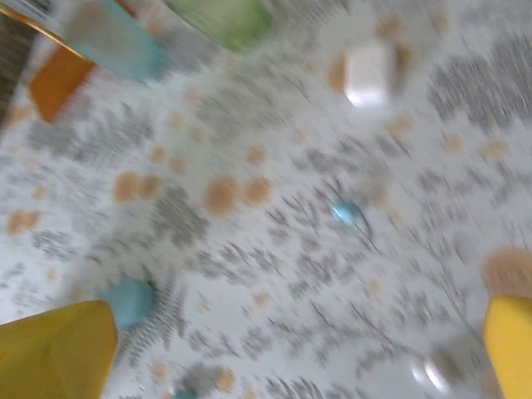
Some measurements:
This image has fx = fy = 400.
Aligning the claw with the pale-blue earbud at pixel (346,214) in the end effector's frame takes 4 centimetres to the right and 9 centimetres down.
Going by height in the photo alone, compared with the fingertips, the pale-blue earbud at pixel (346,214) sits higher.
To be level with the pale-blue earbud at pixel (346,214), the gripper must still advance 20 centimetres.
